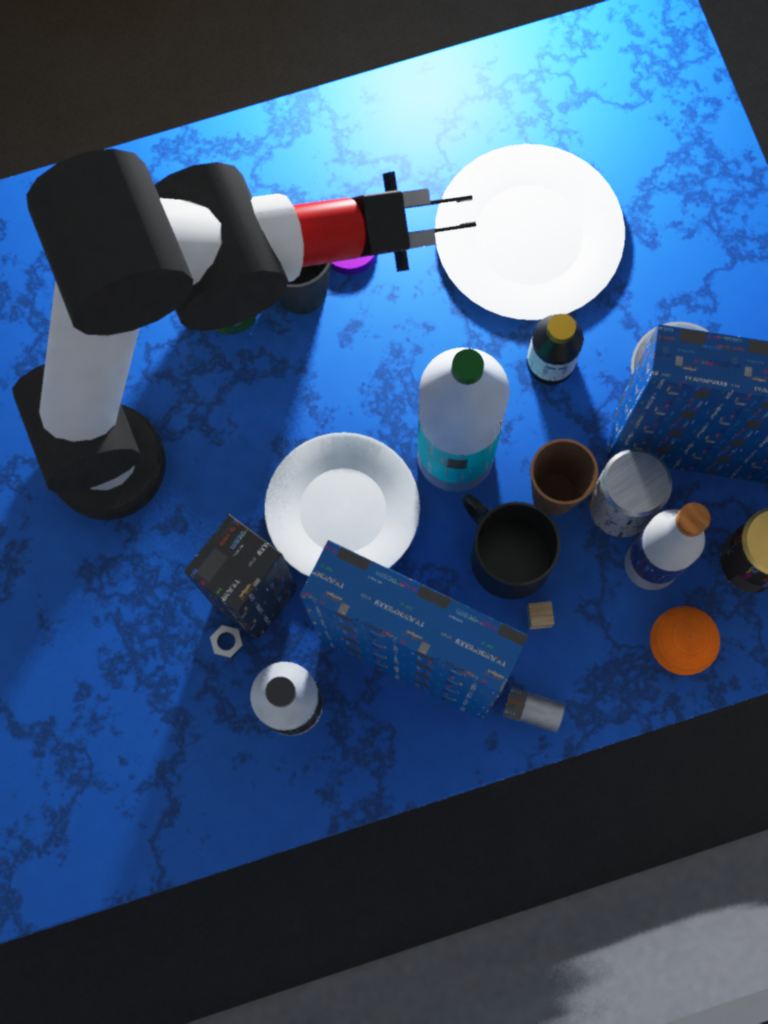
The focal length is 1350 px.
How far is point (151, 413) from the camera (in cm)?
156.5
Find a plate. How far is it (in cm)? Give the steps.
Location: (342, 501)
Edge pixels: (265, 510), (418, 494)
Size in the image = sqrt((418 - 265)^2 + (510 - 494)^2) = 154 px
Actual size: about 17.3 cm
Distance = focal length * actual size / size in the image = 1350 * 17.3 / 154 = 151.7 cm
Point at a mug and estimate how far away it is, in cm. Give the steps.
Location: (512, 547)
Edge pixels: (508, 502), (521, 597)
Size in the image = sqrt((521 - 508)^2 + (597 - 502)^2) = 96 px
Actual size: about 10.7 cm
Distance = focal length * actual size / size in the image = 1350 * 10.7 / 96 = 150.5 cm
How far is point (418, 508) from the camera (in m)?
1.514
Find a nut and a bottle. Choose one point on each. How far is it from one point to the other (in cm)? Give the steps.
Nut: pixel (217, 638), depth: about 148.8 cm
Bottle: pixel (554, 349), depth: about 147.8 cm
Gap in the image plane: about 48.6 cm
Depth gap = 148.8 - 147.8 = 1.0 cm
Total distance = sqrt(gap in the image plane^2 + depth gap^2) = sqrt(48.6^2 + 1.0^2) = 48.6 cm
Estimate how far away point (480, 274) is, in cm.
158.8
